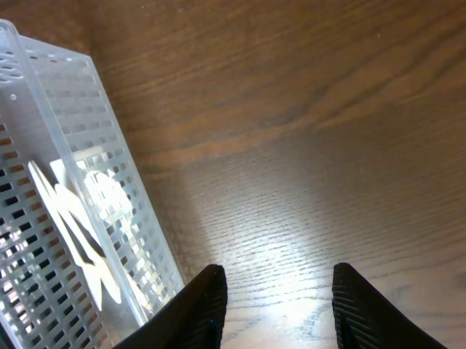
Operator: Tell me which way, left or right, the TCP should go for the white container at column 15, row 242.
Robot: left
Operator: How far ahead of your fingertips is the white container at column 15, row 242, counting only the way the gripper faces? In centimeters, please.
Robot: 15.6
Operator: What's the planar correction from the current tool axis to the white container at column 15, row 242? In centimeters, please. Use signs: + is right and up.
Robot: [-23.4, -10.3]
